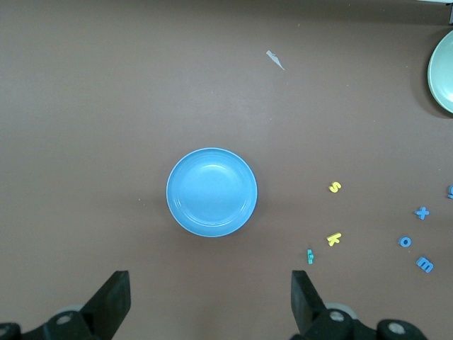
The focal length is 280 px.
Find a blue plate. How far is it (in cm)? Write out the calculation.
Pixel: (211, 184)
Opposite edges: (166, 192), (257, 192)
Size in pixels = 257 - 166 = 91 px
Real size ≈ 19.7 cm
Distance = focal length × real size / size in pixels = 280 × 19.7 / 91 = 60.6 cm
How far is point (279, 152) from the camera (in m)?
0.617
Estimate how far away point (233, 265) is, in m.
0.642
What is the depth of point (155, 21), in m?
0.581
